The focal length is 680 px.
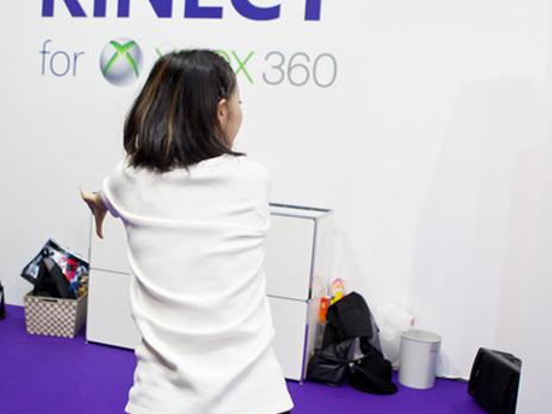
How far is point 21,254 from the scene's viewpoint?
4.83m

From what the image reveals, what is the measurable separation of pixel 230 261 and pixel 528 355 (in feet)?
8.44

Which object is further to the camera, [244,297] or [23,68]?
[23,68]

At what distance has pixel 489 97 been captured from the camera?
13.3 ft

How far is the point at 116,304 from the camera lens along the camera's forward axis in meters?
4.16

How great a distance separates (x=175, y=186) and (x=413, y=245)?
3162mm

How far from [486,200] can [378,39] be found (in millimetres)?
1158

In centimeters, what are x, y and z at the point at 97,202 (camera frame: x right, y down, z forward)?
(-42, -1, 158)

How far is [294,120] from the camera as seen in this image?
4.32m

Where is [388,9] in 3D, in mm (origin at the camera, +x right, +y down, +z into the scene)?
(668, -1191, 4139)

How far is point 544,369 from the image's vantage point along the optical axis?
3.25 metres

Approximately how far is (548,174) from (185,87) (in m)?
2.53

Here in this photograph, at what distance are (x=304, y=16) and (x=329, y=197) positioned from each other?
1.14 meters

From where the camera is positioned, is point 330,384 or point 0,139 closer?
point 330,384

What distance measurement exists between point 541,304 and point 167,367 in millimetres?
2543

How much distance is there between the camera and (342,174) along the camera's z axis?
4274 millimetres

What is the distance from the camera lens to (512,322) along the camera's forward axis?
4.01m

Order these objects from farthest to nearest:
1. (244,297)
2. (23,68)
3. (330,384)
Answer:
1. (23,68)
2. (330,384)
3. (244,297)

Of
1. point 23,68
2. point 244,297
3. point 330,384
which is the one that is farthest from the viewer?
point 23,68

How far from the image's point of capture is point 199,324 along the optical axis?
1196 mm

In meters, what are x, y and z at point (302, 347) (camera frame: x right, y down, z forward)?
(0.14, 0.78, 3.82)

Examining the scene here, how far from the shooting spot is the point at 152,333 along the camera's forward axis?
47.8 inches
